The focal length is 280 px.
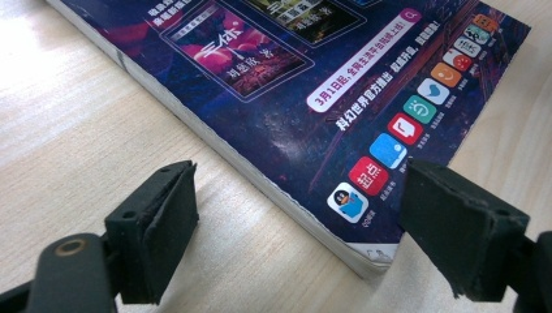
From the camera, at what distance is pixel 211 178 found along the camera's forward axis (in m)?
0.112

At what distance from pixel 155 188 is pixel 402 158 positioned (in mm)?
90

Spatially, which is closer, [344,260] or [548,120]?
[344,260]

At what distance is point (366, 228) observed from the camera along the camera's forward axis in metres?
0.095

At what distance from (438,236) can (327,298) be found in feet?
0.142

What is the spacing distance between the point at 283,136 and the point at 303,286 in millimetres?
55

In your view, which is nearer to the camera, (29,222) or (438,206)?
(438,206)

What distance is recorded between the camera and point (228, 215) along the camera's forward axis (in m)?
0.105

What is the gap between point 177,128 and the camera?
12.1 centimetres

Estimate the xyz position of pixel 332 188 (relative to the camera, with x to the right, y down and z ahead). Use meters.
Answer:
(0.020, 0.011, 0.102)

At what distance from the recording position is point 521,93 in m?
0.149

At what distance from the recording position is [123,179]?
10.8cm

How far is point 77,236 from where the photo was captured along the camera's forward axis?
6.1 centimetres

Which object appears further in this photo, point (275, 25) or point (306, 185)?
point (275, 25)

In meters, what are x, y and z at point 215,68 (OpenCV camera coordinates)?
(-0.027, -0.039, 0.125)

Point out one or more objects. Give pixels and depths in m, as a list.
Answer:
- magazine (293, 118): 0.116 m

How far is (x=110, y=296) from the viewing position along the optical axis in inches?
1.83

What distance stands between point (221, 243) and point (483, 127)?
0.436 feet
